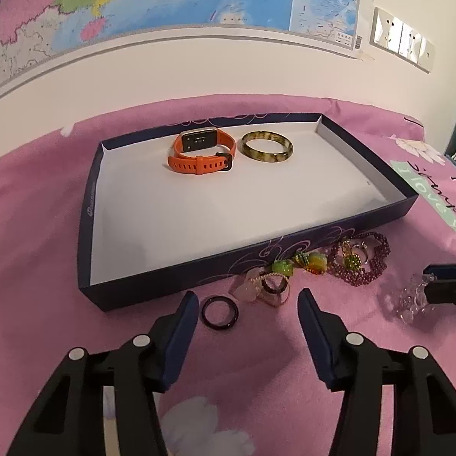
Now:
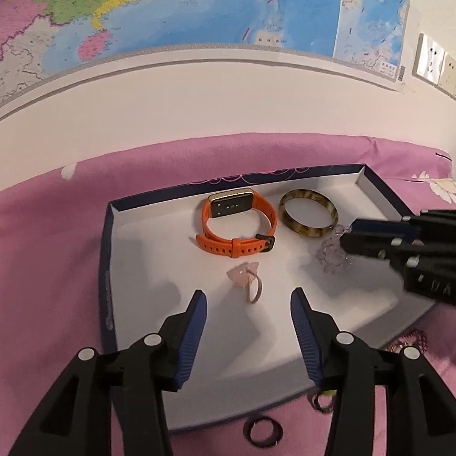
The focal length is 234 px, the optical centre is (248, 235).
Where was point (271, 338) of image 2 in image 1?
[227, 226]
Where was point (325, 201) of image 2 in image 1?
[282, 139]
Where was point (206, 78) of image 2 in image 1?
[182, 51]
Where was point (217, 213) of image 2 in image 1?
[187, 147]
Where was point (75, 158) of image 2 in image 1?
[73, 120]
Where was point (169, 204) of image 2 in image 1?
[149, 144]
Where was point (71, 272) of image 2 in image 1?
[64, 201]
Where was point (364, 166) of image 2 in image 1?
[321, 116]
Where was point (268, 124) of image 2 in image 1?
[234, 87]
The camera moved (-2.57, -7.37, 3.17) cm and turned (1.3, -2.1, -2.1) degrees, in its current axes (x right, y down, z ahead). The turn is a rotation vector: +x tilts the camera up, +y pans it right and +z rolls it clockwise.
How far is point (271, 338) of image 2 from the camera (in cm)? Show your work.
Match in image 1: (227, 226)
Lens distortion: too large to triangulate
Estimated depth ~ 14.9 cm
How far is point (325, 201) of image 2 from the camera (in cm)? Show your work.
Match in image 1: (282, 139)
Lens distortion: too large to triangulate
Estimated depth ~ 23.9 cm
